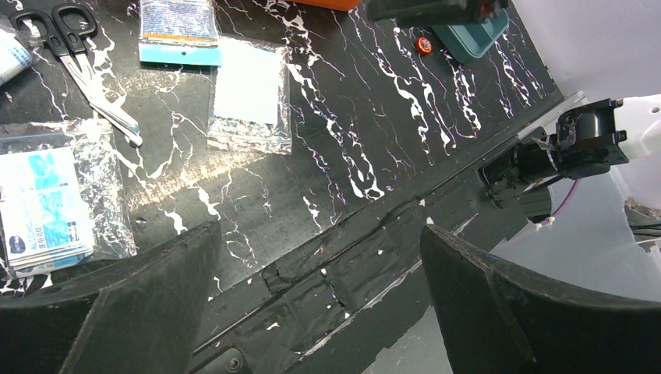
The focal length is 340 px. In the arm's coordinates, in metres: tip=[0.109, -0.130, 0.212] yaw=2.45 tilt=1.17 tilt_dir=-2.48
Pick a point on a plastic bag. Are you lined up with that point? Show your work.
Plastic bag: pixel (249, 116)
Spot straight below the gripper: (228, 254)
Gap right in the image ≈ 0.012 m
Gap up in the image ≈ 0.146 m
Image right, in the arm's axes = (cos(yaw), sin(yaw)) = (cos(2.45), sin(2.45)) = (-0.770, 0.638)
Image up, in the arm's axes = (-sin(yaw), cos(yaw)) = (-0.638, -0.770)
Move = gap right * image right + gap up * image up = 0.012 * (-0.770, 0.638) + 0.146 * (-0.638, -0.770) = (-0.102, -0.105) m
New position = tip + move = (0.109, -0.130) + (-0.102, -0.105) = (0.007, -0.235) m
Length of the move = sqrt((-0.102)^2 + (-0.105)^2) = 0.146 m
Lined up (within 0.02 m)? 0.146 >= 0.02, so no
